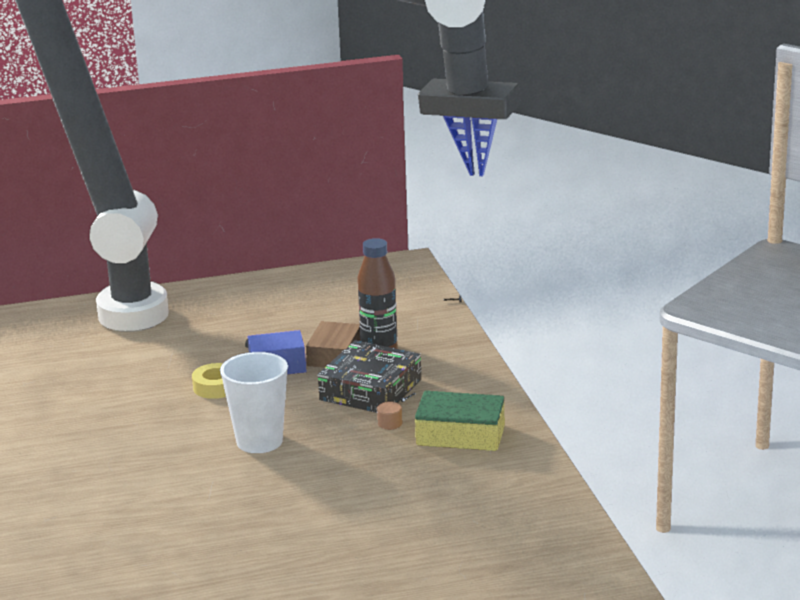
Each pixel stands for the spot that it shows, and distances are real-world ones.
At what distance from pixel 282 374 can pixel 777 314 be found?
142.1cm

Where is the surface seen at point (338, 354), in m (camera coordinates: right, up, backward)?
(-0.077, -0.068, -2.291)

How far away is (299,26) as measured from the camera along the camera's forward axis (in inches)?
225.77

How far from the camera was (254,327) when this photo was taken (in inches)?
94.97

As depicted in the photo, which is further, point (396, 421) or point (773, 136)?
point (773, 136)

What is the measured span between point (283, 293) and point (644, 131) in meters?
2.93

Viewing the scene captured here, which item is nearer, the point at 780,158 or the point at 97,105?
the point at 97,105

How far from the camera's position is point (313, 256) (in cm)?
276.6

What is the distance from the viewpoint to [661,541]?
343.9 centimetres

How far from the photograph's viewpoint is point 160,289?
8.022 ft

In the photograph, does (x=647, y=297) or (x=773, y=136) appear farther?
(x=647, y=297)

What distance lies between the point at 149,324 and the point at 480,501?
0.61 m

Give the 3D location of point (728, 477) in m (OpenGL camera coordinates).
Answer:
(0.653, -0.353, -3.635)

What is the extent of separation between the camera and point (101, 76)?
144.70 inches

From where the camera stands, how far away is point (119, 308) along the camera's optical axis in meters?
2.40

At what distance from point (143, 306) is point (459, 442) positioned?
1.718 feet

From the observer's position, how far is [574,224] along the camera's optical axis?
478.1 cm
